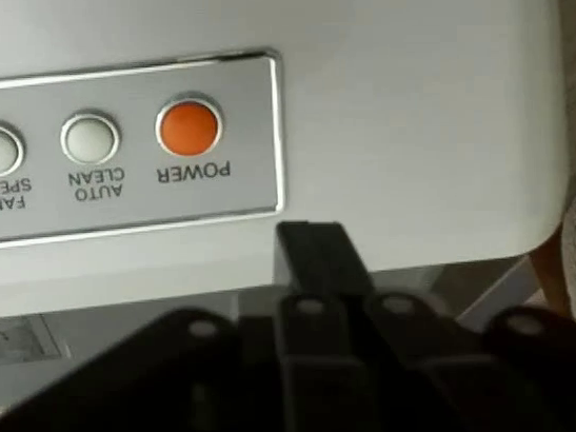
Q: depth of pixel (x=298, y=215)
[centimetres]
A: 22.3
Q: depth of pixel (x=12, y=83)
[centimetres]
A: 18.7
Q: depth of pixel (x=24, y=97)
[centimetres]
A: 19.0
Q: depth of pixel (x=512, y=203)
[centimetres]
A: 23.5
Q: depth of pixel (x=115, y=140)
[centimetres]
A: 19.9
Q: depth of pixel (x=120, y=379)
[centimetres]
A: 10.6
